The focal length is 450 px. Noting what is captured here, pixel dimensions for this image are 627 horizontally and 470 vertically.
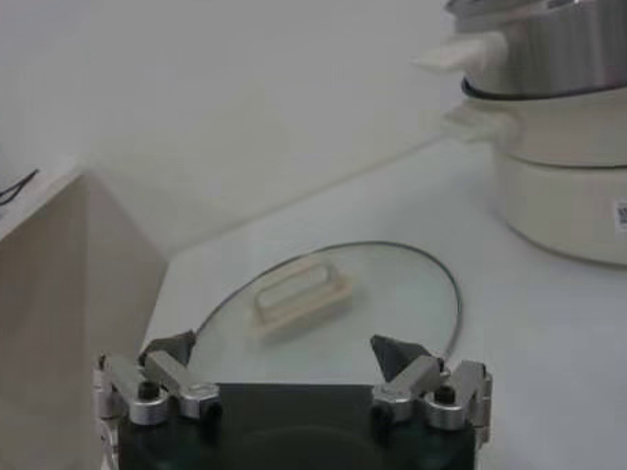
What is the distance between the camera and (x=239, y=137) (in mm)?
691

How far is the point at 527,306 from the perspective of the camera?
1.216 ft

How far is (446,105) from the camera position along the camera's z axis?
71.5 centimetres

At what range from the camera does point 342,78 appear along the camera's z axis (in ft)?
2.220

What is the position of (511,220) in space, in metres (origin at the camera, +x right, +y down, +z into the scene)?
(0.181, -0.013, 0.433)

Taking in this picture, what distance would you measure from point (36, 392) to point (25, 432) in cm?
11.3

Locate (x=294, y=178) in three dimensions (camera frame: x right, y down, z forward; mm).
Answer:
(-33, -92, 730)

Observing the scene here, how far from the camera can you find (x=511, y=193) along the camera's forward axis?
0.410m

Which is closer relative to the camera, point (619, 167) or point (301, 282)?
point (619, 167)

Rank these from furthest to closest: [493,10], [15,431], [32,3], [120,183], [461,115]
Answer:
[15,431]
[120,183]
[32,3]
[461,115]
[493,10]

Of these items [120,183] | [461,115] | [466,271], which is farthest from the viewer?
[120,183]

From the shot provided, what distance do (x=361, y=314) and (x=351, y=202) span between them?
25.4cm

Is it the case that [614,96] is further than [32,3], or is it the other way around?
[32,3]

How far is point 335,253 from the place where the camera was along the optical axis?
544 mm

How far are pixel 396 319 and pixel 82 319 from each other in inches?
24.43

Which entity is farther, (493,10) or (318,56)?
(318,56)

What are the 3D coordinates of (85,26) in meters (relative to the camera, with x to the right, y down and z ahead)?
(-0.321, -0.293, 0.596)

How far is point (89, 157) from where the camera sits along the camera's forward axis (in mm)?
670

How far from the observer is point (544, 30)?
0.296 m

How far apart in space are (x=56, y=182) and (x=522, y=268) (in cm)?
56.7

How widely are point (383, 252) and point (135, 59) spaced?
44.5cm

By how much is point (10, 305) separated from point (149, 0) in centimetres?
56.8

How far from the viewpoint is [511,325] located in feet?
1.177
